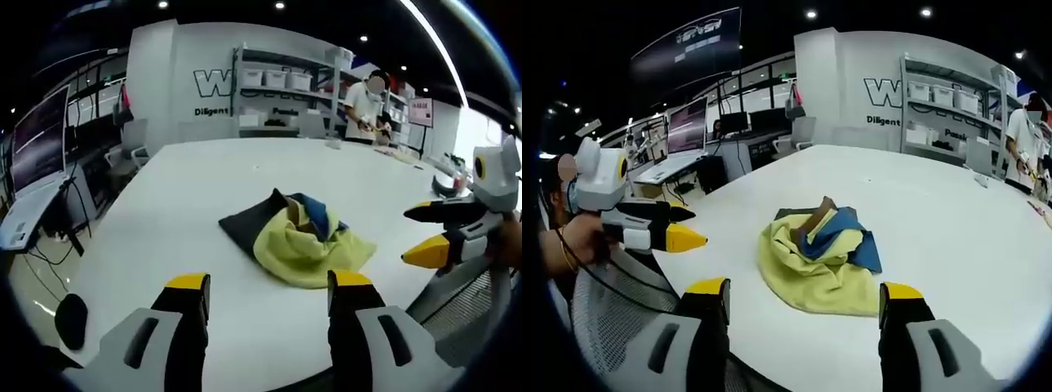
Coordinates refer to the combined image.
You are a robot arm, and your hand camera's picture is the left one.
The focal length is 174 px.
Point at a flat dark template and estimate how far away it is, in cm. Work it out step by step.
Pixel: (250, 221)
Opposite edges: (233, 242), (281, 194)
Apparent span = √((281 - 233)² + (242 - 194)²) = 68 px
Physical span ≈ 12.9 cm
Depth = focal length × physical span / apparent span = 174 × 12.9 / 68 = 33.0 cm
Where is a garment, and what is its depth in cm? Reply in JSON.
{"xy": [306, 237], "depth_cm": 22.3}
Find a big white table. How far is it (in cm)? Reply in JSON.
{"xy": [204, 187], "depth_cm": 45.9}
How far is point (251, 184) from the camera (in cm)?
49.2
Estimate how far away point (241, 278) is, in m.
0.227
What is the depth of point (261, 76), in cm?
190.1
